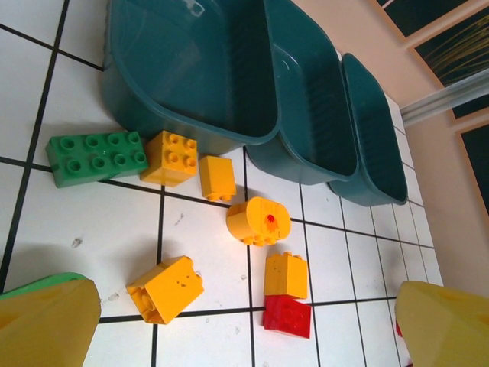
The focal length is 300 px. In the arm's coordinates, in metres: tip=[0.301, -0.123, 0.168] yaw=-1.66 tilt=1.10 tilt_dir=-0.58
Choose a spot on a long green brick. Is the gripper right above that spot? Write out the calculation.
Long green brick: pixel (95, 156)
Spot straight below the gripper: (84, 310)
Offset right in the image ≈ -0.022 m, after correcting for the viewing angle (in raw pixels, the point is right of the landing spot)
Offset up in the image ≈ 0.097 m
Image right, in the arm's axes = (cos(yaw), sin(yaw)) = (cos(-1.66), sin(-1.66)) = (-0.089, -0.996)
Image up, in the arm's axes = (-sin(yaw), cos(yaw)) = (0.996, -0.089)
Move = offset right · image right + offset up · image up = -0.022 · (-0.089, -0.996) + 0.097 · (0.996, -0.089) = (0.099, 0.013) m
Target = tip + move = (0.301, -0.123) + (0.099, 0.013) = (0.400, -0.110) m
Length of the move = √(0.099² + 0.013²) = 0.100 m
Lined up (within 0.02 m)? 0.100 ≥ 0.02, so no
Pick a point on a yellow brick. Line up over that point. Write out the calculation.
Yellow brick: pixel (165, 288)
Spot straight below the gripper: (84, 310)
Offset right in the image ≈ 0.041 m
Offset up in the image ≈ 0.015 m
Image right, in the arm's axes = (cos(yaw), sin(yaw)) = (cos(-1.66), sin(-1.66)) = (-0.089, -0.996)
Image up, in the arm's axes = (-sin(yaw), cos(yaw)) = (0.996, -0.089)
Move = offset right · image right + offset up · image up = 0.041 · (-0.089, -0.996) + 0.015 · (0.996, -0.089) = (0.011, -0.042) m
Target = tip + move = (0.301, -0.123) + (0.011, -0.042) = (0.312, -0.165) m
Length of the move = √(0.011² + (-0.042)²) = 0.043 m
Lined up already (within 0.02 m)? 0.043 ≥ 0.02, so no
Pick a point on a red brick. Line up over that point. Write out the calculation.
Red brick: pixel (289, 316)
Spot straight below the gripper: (84, 310)
Offset right in the image ≈ 0.181 m
Offset up in the image ≈ 0.000 m
Image right, in the arm's axes = (cos(yaw), sin(yaw)) = (cos(-1.66), sin(-1.66)) = (-0.089, -0.996)
Image up, in the arm's axes = (-sin(yaw), cos(yaw)) = (0.996, -0.089)
Move = offset right · image right + offset up · image up = 0.181 · (-0.089, -0.996) + 0.000 · (0.996, -0.089) = (-0.016, -0.180) m
Target = tip + move = (0.301, -0.123) + (-0.016, -0.180) = (0.285, -0.303) m
Length of the move = √((-0.016)² + (-0.180)²) = 0.181 m
Lined up already (within 0.02 m)? 0.181 ≥ 0.02, so no
